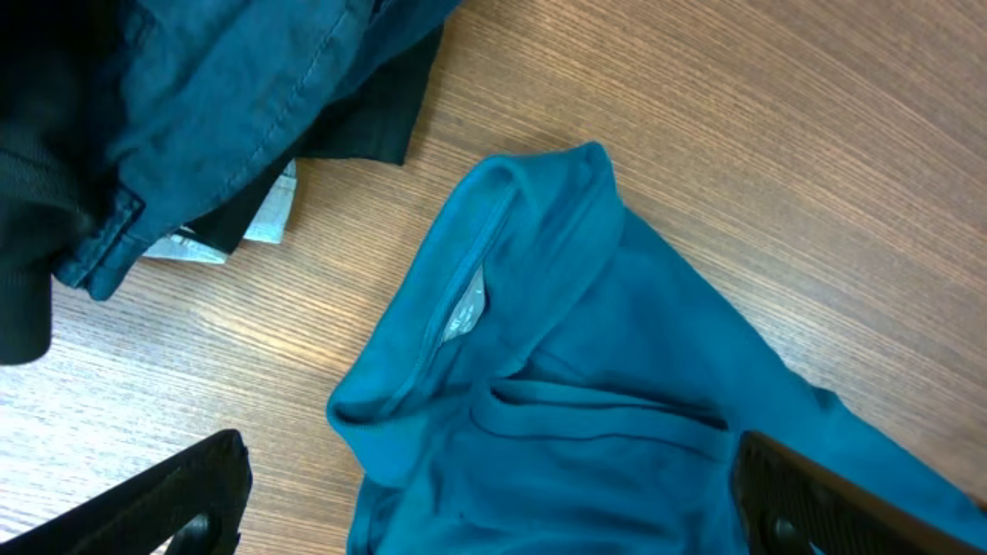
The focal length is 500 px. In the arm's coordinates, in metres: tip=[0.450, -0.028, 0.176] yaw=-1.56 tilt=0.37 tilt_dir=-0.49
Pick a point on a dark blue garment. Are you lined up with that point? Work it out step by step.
Dark blue garment: at (232, 93)
Going straight down, the gripper lands at: (432, 299)
Gap right in the image ≈ -0.073 m
Gap up in the image ≈ 0.086 m
Image right, in the arm's axes = (cos(yaw), sin(yaw)) = (cos(-1.56), sin(-1.56)) = (0.011, -1.000)
Image up, in the arm's axes = (-sin(yaw), cos(yaw)) = (1.000, 0.011)
Move = gap right × image right + gap up × image up = -0.073 × (0.011, -1.000) + 0.086 × (1.000, 0.011) = (0.085, 0.074) m
Goal = tip + move = (0.450, -0.028) + (0.085, 0.074) = (0.535, 0.046) m
Distance to move = √(0.085² + 0.074²) = 0.113 m
Lined up (within 0.02 m)? 0.113 ≥ 0.02, so no
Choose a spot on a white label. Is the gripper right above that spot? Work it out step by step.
White label: at (464, 307)
Going straight down, the gripper lands at: (432, 299)
Gap right in the image ≈ 0.018 m
Gap up in the image ≈ -0.006 m
Image right, in the arm's axes = (cos(yaw), sin(yaw)) = (cos(-1.56), sin(-1.56)) = (0.011, -1.000)
Image up, in the arm's axes = (-sin(yaw), cos(yaw)) = (1.000, 0.011)
Move = gap right × image right + gap up × image up = 0.018 × (0.011, -1.000) + (-0.006) × (1.000, 0.011) = (-0.006, -0.018) m
Goal = tip + move = (0.450, -0.028) + (-0.006, -0.018) = (0.444, -0.046) m
Distance to move = √((-0.006)² + (-0.018)²) = 0.019 m
Lined up (within 0.02 m)? 0.019 < 0.02, so yes
